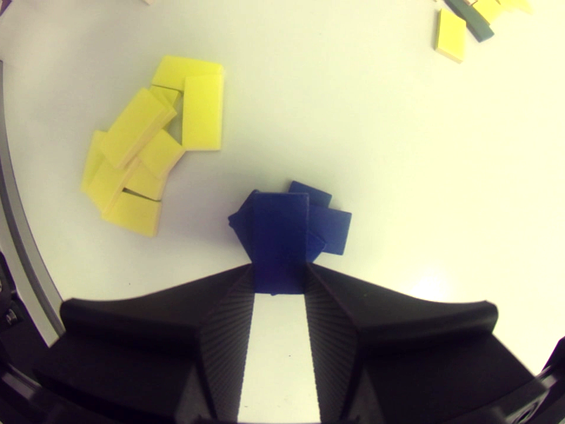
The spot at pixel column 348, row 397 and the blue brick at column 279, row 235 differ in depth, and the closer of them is the spot at pixel column 348, row 397.
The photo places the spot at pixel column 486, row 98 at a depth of 13.0 centimetres.
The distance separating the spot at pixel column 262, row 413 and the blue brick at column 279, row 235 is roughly 13.0 centimetres.
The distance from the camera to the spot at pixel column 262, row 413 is 14.7 centimetres.
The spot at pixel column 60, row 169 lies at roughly 14.8 centimetres from the camera.
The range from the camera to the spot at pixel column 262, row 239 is 12.4 centimetres.
